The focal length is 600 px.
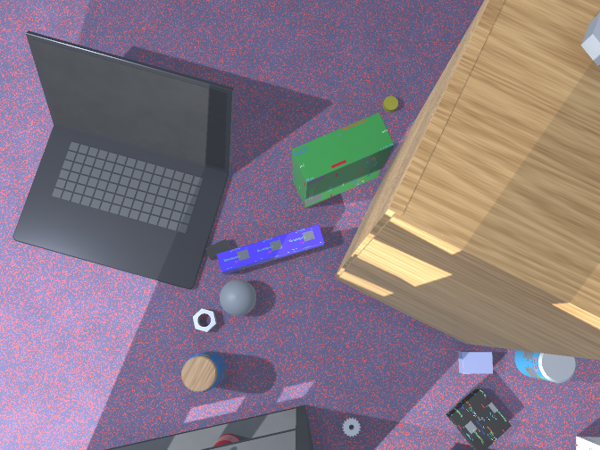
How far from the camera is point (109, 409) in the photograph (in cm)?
110.9

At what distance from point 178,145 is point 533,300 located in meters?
0.790

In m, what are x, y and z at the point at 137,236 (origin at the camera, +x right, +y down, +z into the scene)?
(-0.307, 0.021, 1.148)

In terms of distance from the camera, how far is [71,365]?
112.1 cm

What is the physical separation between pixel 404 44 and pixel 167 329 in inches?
28.93

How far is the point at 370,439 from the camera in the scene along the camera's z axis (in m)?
1.101

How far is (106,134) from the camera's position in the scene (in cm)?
116.5

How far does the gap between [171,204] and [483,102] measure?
783 mm

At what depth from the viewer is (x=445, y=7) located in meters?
1.239

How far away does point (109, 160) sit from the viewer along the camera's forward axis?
117.0cm

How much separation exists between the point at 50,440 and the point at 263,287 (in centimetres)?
46.7

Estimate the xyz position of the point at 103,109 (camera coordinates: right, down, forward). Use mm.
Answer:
(-357, -210, 1109)

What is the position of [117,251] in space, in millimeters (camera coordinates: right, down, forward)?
(-342, 49, 1143)

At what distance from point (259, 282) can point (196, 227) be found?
0.519 feet

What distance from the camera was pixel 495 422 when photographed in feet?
3.540

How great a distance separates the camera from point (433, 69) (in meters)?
1.217

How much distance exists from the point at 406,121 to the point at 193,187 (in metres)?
0.440

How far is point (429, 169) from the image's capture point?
0.472 metres
